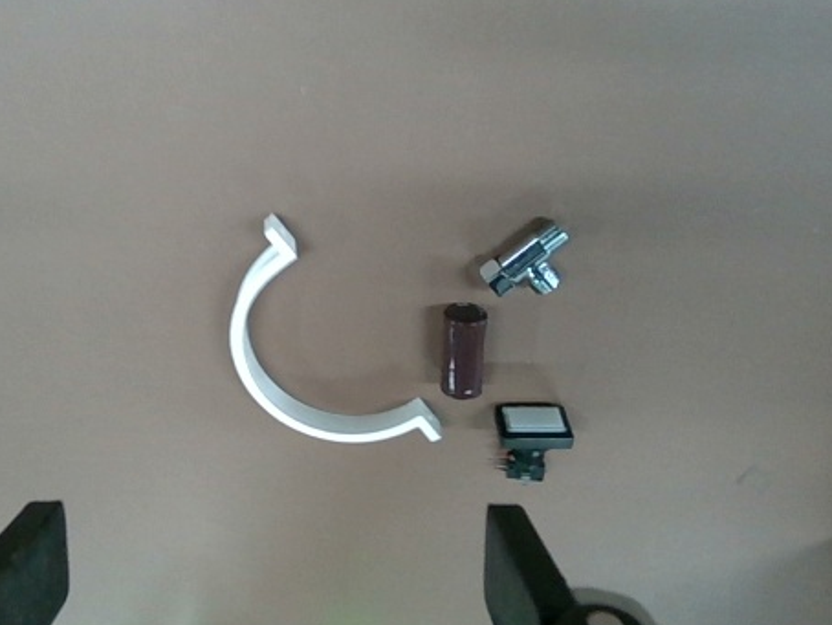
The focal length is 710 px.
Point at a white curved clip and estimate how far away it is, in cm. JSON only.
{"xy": [338, 427], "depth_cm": 51.7}
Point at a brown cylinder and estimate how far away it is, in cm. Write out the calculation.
Position in the image: (464, 336)
Edge pixels: (461, 398), (466, 303)
Size in pixels = √((466 - 461)² + (398 - 303)²) = 95 px
True size ≈ 6.6 cm
Depth = focal length × true size / size in pixels = 710 × 6.6 / 95 = 49.3 cm
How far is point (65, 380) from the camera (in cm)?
53.1
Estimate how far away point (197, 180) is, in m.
0.462
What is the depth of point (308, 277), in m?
0.487
